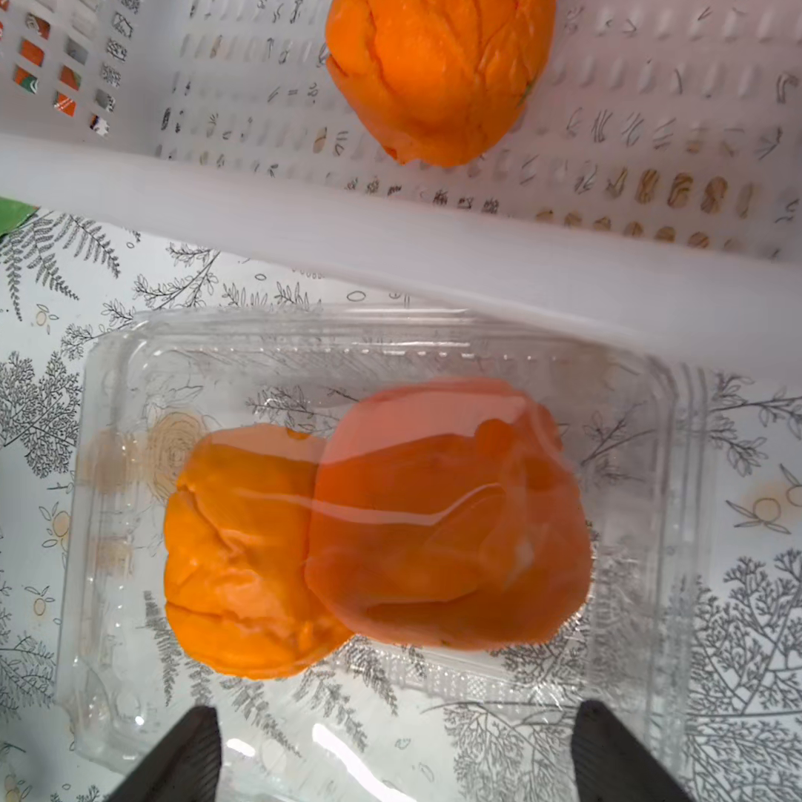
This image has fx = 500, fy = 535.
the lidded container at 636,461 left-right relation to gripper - Right.
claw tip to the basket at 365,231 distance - 8.5 cm.
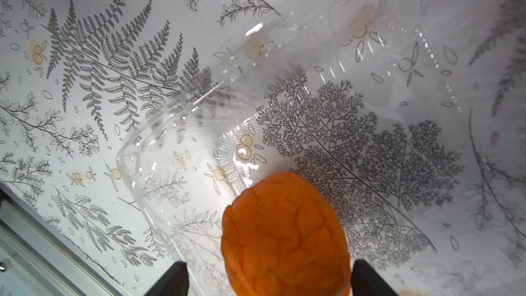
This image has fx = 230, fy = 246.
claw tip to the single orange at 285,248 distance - 1.6 cm.
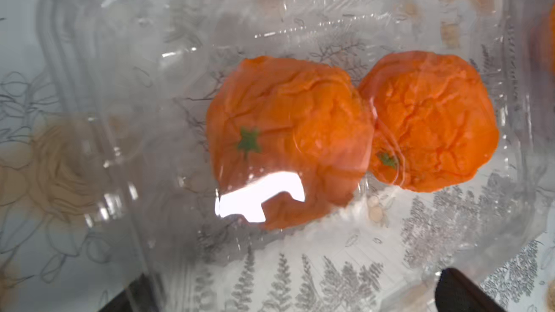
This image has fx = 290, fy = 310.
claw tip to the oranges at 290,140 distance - 4.5 cm.
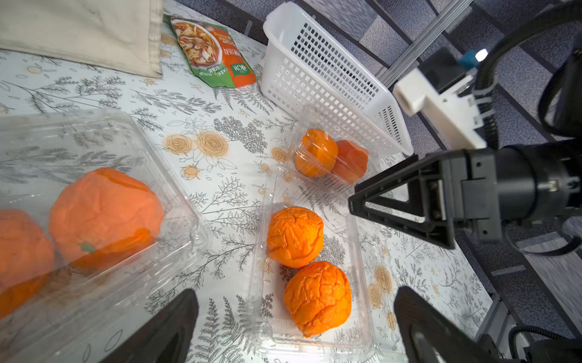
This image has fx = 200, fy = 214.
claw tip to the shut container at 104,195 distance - 14.0 cm.
